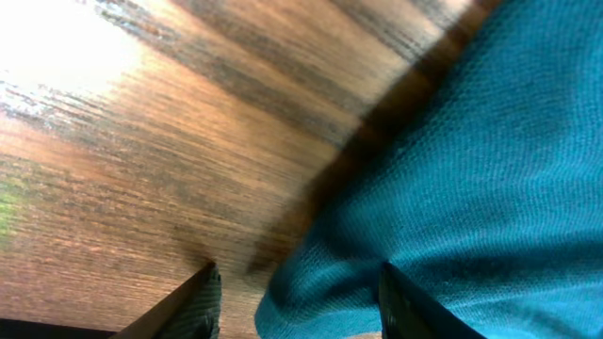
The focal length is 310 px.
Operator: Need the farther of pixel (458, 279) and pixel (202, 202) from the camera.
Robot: pixel (458, 279)
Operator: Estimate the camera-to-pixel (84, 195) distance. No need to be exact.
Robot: about 7 centimetres
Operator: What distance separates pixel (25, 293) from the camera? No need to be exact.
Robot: about 9 centimetres
